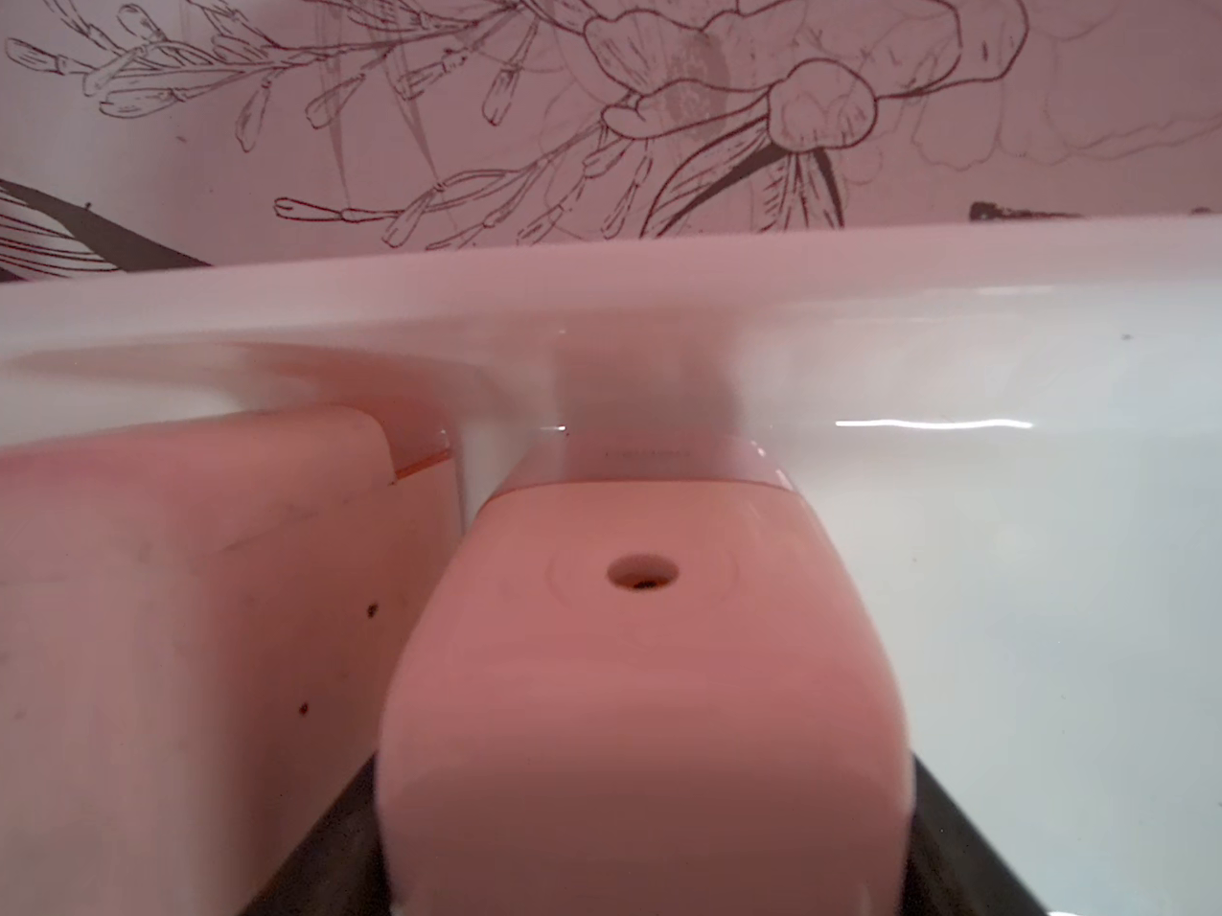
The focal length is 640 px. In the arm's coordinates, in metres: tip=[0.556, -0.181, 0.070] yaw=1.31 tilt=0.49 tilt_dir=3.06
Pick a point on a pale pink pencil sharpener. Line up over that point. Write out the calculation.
Pale pink pencil sharpener: at (650, 769)
Where the gripper would land: (648, 740)
Offset right in the image ≈ 0.004 m
Offset up in the image ≈ 0.017 m (measured in the arm's xy plane; from this camera angle, the point appears below the landing spot)
Image right, in the arm's axes = (cos(yaw), sin(yaw)) = (cos(1.31), sin(1.31)) = (0.258, 0.966)
Image up, in the arm's axes = (-sin(yaw), cos(yaw)) = (-0.966, 0.258)
Move = offset right * image right + offset up * image up = 0.004 * (0.258, 0.966) + 0.017 * (-0.966, 0.258) = (-0.015, 0.008) m
New position = tip + move = (0.556, -0.181) + (-0.015, 0.008) = (0.541, -0.173) m
Length of the move = sqrt((-0.015)^2 + 0.008^2) = 0.017 m
Lined up before moving (within 0.02 m)? 0.017 < 0.02, so yes
